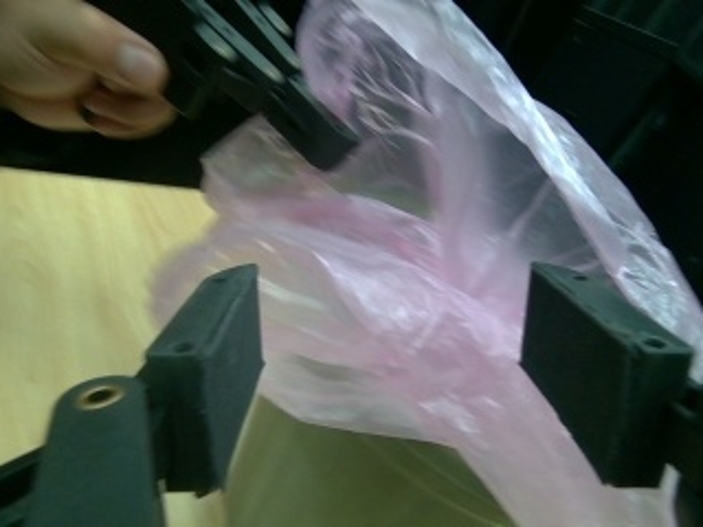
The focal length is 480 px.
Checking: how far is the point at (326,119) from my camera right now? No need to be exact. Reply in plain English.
Measured from the camera, the point at (326,119) is 20 centimeters away.
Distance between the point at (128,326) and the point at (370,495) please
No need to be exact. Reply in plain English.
Going straight from the point at (128,326) to the point at (370,495) covers 27 centimeters.
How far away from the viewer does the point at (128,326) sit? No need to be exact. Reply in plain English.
Relative to the camera, the point at (128,326) sits at a depth of 39 centimeters.
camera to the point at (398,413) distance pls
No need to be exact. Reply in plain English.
From the lens, the point at (398,413) is about 16 centimeters away.
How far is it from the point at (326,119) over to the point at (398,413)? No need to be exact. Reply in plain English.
Straight-line distance, the point at (326,119) to the point at (398,413): 12 centimeters.
